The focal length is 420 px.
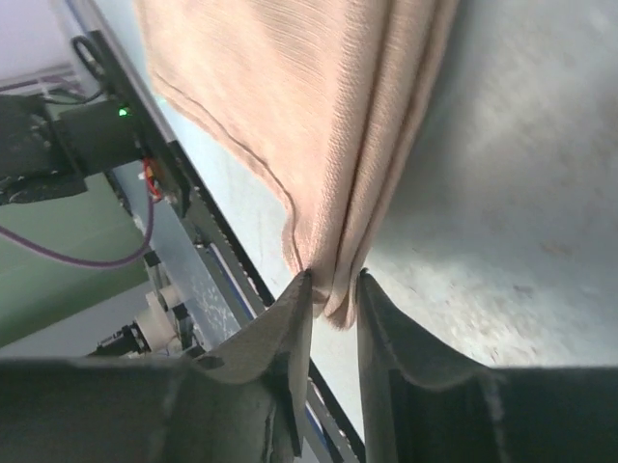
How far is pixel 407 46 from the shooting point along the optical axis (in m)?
0.10

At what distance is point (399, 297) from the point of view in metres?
0.17

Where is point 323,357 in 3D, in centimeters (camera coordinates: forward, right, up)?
(28.7, 1.0, -8.7)

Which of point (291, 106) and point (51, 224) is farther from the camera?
point (51, 224)

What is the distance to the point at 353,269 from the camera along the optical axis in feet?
0.47

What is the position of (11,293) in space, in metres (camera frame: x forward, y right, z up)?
(1.521, -1.039, -0.218)

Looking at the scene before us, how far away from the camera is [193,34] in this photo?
0.741 feet

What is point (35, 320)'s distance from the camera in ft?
5.44

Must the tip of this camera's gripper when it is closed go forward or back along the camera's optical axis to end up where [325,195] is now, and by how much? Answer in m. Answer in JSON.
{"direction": "back", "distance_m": 0.020}

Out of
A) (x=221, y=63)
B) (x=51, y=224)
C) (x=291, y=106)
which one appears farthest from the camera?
(x=51, y=224)

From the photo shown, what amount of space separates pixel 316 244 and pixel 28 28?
0.69 meters

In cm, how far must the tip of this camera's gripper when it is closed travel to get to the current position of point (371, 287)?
2.7

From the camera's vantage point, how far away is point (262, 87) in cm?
18.5

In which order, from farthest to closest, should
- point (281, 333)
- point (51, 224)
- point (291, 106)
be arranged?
point (51, 224), point (291, 106), point (281, 333)

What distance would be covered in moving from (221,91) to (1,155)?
0.23m

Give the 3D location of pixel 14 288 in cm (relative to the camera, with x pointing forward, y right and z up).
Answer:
(151.1, -102.3, -20.0)

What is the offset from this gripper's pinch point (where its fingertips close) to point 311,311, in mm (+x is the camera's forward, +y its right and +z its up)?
(-41, -8, -4)

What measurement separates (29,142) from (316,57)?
32.0 cm

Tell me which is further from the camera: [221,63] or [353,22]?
[221,63]

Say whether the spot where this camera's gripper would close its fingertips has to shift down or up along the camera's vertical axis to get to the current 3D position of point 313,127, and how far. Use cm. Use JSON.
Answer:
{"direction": "up", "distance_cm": 5.8}

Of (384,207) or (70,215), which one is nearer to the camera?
(384,207)

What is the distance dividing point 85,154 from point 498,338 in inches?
15.13

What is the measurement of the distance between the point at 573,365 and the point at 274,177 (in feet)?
0.49

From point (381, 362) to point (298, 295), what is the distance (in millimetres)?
45

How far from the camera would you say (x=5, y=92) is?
2.199 feet

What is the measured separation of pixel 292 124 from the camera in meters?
0.18

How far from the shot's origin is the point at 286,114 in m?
0.18
